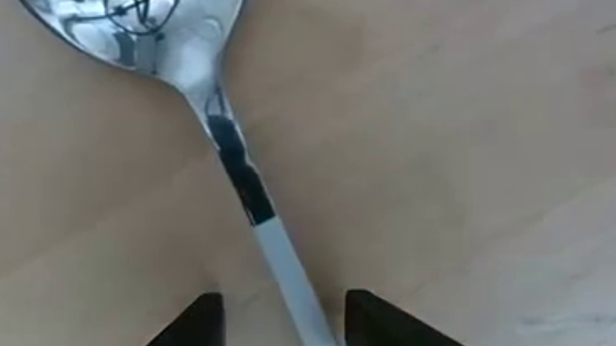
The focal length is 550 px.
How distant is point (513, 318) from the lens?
0.388ft

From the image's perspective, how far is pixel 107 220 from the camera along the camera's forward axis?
0.091 m

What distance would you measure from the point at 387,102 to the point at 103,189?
0.052m

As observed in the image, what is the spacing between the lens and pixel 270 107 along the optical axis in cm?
9.5

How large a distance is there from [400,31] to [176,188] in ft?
0.153

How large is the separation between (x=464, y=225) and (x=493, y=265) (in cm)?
1.2

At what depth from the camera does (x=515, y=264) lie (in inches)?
4.53

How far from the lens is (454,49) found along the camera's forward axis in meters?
0.101

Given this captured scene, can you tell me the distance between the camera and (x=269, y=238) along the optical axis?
100mm

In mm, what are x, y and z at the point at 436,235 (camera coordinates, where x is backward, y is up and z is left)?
(-109, -12, -24)

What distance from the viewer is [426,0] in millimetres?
97

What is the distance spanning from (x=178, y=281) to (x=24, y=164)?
0.110 ft

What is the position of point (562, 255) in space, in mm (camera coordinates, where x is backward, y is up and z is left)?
(-117, -17, -51)

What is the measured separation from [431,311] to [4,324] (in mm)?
82

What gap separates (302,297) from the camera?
0.343ft

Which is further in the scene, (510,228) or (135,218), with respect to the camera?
(510,228)

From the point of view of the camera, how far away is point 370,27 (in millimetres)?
96

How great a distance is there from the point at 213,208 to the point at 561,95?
6.7cm

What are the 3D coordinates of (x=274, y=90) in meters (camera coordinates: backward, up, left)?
(-0.094, 0.014, 0.006)

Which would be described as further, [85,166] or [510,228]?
[510,228]
